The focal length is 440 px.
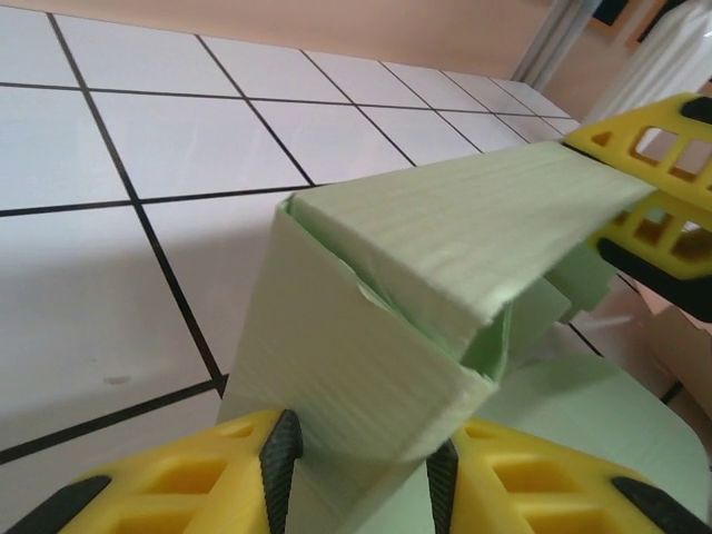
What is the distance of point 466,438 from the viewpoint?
0.076 m

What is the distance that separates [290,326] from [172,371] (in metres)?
0.093

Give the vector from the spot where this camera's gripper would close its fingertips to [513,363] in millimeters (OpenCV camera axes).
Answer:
(78, 13, 126)

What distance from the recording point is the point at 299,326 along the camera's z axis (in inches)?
3.09

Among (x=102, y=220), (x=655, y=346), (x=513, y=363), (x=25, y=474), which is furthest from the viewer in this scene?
(x=655, y=346)

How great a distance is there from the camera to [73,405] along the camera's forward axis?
134mm

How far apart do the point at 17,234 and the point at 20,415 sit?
0.253ft

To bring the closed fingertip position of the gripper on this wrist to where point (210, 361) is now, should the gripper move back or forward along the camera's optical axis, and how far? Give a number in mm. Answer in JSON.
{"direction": "forward", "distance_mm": 67}

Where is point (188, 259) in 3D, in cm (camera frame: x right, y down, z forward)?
(-7.2, -0.4, 19.0)

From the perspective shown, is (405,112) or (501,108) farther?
(501,108)

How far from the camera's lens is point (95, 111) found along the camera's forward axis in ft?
0.782

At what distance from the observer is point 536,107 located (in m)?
0.579

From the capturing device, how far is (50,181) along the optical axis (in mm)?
193

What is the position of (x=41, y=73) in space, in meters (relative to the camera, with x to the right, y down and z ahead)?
(-0.175, -0.110, 0.245)

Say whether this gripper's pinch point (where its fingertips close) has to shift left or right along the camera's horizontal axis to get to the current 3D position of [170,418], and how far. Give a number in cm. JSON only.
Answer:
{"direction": "left", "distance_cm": 6.1}

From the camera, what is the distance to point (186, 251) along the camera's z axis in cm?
19.3

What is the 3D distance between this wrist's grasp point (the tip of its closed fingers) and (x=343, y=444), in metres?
0.015

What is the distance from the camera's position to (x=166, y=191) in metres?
0.215

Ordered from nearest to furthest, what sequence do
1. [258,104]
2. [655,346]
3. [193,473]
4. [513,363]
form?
1. [193,473]
2. [513,363]
3. [655,346]
4. [258,104]

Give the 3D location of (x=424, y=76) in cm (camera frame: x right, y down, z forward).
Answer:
(8.0, -21.9, 49.5)

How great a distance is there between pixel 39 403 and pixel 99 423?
1.8 cm

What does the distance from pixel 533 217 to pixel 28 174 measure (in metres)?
0.209

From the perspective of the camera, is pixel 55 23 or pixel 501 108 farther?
pixel 501 108

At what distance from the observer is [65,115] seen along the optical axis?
0.227 m

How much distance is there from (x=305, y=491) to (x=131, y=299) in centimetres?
11.2

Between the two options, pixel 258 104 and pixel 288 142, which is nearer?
pixel 288 142

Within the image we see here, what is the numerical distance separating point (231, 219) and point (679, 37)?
36.8 cm
